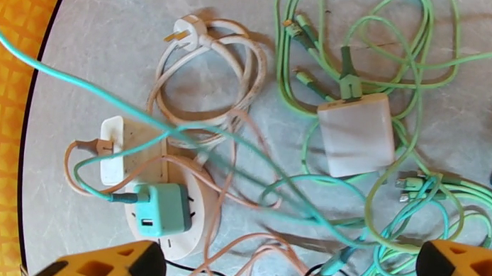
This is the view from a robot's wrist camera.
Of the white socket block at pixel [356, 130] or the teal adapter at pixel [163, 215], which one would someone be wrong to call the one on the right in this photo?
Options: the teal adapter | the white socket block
the teal adapter
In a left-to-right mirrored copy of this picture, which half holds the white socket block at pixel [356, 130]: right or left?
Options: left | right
left
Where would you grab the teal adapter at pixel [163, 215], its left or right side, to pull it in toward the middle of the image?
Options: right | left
right
